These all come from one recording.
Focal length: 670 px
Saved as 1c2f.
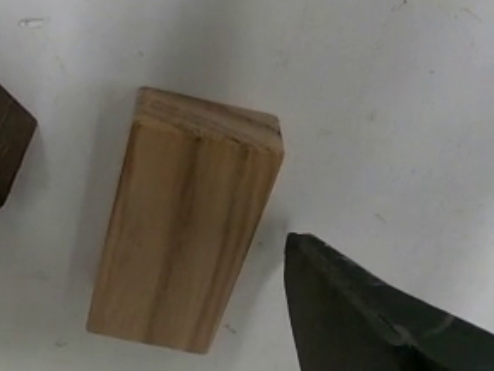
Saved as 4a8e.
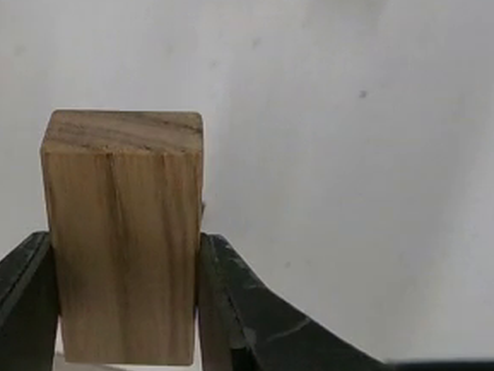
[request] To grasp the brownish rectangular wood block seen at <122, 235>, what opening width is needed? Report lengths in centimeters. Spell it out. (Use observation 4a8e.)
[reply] three centimetres
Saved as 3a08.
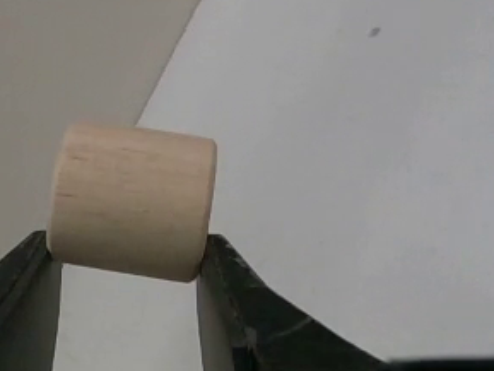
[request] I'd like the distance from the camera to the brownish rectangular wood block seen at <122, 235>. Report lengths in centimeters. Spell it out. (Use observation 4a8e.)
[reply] thirteen centimetres
